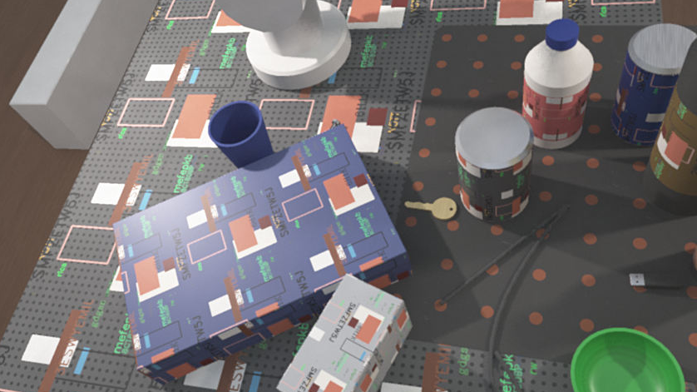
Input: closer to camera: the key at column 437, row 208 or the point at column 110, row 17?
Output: the key at column 437, row 208
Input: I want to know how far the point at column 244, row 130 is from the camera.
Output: 756 mm
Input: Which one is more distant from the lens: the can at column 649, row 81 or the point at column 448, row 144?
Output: the point at column 448, row 144
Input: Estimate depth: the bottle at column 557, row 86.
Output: 611 mm
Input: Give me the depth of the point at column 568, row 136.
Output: 681 mm
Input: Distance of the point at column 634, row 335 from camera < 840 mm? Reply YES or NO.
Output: YES
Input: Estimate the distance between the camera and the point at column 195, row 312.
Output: 619 mm
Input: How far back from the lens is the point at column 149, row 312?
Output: 631 mm
